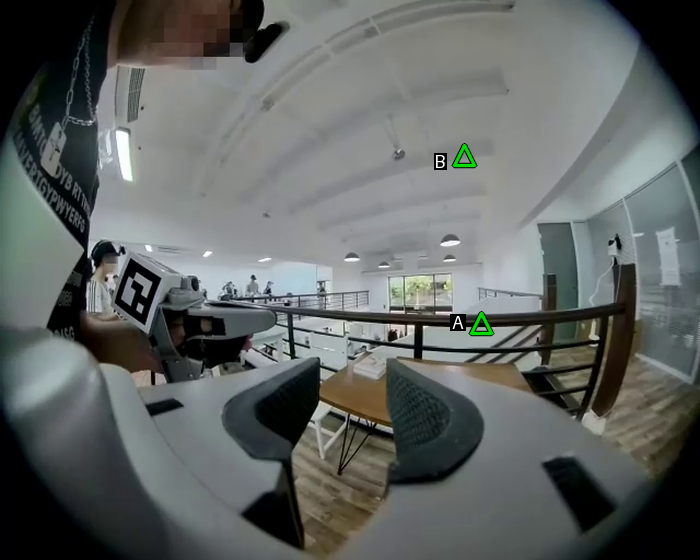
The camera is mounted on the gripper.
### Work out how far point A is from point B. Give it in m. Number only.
3.63

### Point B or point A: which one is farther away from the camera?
point B

